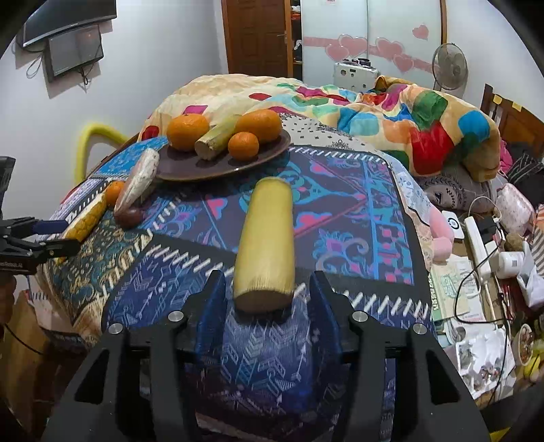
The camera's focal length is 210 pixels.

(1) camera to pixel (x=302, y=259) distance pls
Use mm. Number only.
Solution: 148
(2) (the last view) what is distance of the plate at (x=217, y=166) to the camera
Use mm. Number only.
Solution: 242
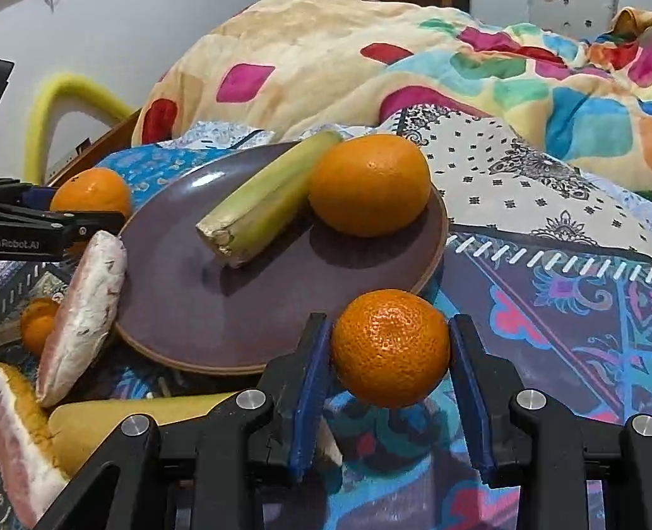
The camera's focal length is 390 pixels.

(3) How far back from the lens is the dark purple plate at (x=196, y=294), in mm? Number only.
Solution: 198
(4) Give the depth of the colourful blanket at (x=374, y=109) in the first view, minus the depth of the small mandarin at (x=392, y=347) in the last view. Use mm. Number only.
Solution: 428
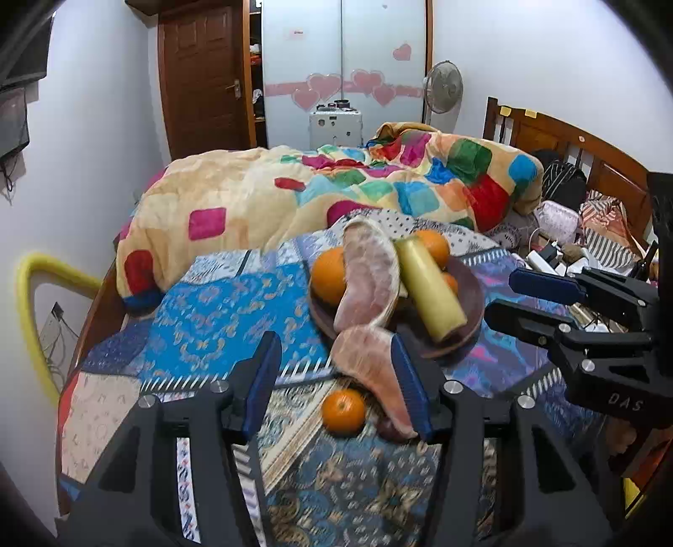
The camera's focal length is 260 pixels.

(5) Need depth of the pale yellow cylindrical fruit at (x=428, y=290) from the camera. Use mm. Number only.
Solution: 219
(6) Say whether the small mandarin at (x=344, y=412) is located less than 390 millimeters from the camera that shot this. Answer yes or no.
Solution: Yes
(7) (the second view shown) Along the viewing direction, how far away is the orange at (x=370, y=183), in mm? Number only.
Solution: 177
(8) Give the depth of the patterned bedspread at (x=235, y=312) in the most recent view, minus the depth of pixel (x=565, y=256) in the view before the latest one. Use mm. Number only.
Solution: 92
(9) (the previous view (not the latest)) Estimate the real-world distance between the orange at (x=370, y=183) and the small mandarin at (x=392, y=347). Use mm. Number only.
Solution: 93
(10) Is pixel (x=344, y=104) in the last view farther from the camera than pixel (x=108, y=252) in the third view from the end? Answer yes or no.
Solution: Yes
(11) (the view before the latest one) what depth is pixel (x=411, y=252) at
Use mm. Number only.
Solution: 183
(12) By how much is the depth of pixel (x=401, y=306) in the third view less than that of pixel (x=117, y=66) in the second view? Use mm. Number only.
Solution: 906
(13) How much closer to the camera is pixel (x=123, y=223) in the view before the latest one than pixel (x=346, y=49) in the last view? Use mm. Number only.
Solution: 1209
